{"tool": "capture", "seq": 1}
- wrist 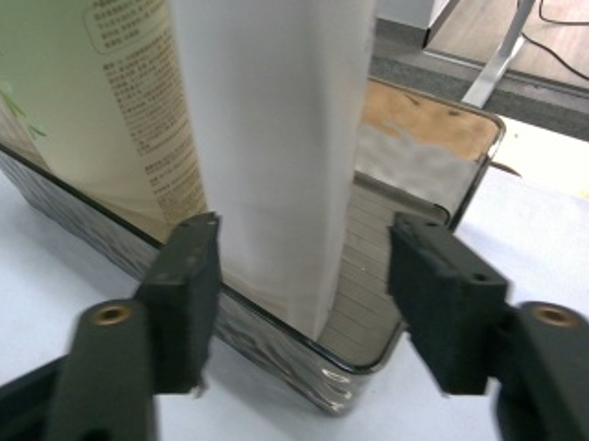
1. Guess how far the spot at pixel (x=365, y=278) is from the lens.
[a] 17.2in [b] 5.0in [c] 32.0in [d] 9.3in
d
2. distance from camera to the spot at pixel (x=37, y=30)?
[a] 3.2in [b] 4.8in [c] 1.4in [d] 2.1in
b
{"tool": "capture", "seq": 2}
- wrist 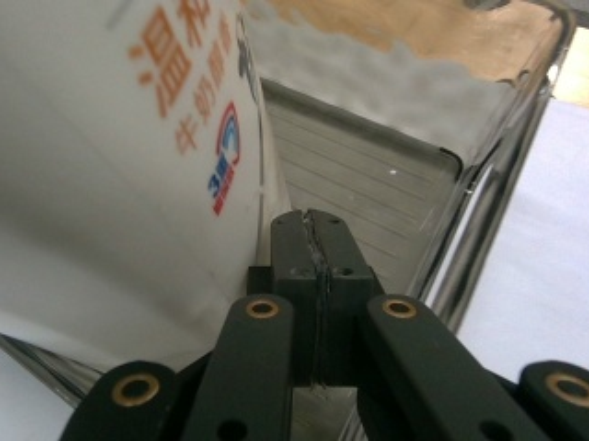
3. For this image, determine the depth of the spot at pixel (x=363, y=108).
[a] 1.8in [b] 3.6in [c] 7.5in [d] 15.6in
c
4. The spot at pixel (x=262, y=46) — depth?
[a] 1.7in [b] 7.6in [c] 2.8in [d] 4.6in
b
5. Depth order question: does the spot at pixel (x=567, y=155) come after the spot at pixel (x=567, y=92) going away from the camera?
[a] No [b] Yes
a
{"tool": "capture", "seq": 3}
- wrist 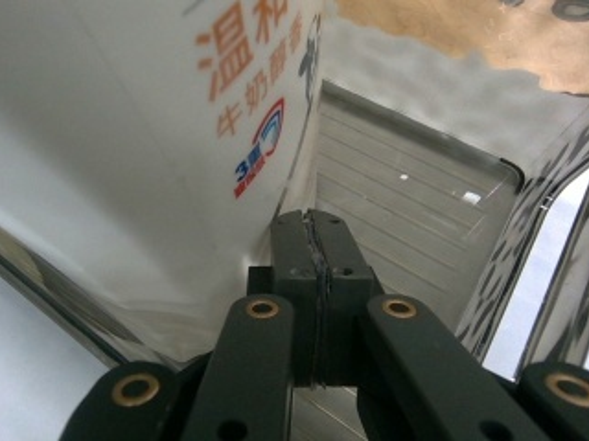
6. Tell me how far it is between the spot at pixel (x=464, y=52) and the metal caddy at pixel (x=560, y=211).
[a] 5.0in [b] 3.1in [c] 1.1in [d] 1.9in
b
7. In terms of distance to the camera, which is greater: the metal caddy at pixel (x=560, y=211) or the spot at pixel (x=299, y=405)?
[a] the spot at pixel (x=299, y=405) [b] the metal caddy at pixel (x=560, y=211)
b
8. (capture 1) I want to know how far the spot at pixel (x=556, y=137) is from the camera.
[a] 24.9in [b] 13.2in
b
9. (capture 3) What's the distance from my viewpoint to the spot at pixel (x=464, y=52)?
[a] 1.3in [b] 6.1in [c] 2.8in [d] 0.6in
b
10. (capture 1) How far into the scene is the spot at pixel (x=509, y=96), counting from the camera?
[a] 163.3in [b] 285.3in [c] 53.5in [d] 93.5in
c
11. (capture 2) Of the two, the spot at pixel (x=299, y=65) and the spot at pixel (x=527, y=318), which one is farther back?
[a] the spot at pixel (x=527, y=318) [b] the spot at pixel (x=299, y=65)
b
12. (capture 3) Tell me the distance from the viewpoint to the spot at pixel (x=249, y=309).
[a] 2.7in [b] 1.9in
a
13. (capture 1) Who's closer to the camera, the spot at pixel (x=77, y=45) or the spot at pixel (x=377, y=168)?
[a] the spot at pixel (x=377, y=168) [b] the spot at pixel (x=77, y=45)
b
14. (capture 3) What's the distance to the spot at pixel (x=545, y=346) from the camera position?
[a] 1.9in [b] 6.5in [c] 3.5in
c
